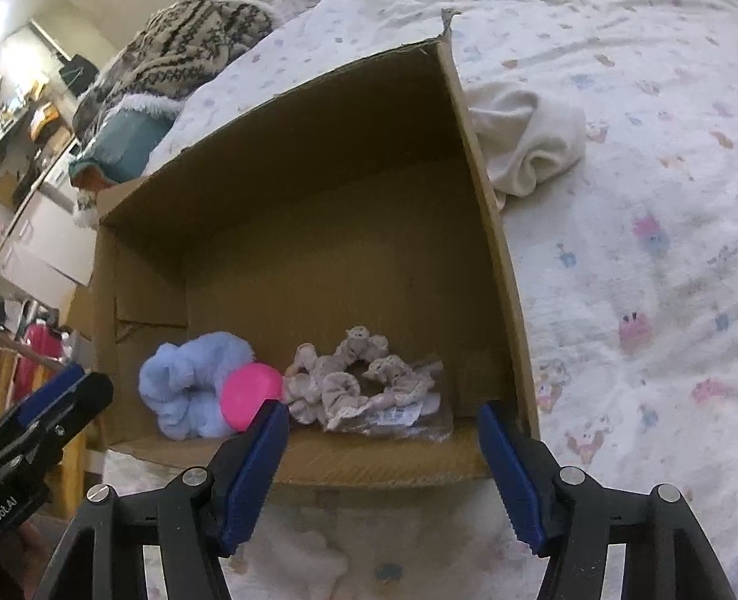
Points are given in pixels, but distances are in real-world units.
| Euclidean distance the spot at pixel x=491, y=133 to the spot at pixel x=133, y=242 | 11.9 inches |
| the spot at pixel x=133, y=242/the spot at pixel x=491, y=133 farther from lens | The spot at pixel x=133, y=242 |
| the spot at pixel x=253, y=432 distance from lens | 3.7 inches |
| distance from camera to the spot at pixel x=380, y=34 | 22.0 inches |
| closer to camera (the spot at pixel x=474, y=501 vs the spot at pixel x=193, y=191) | The spot at pixel x=474, y=501 |
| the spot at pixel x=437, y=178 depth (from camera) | 8.9 inches |
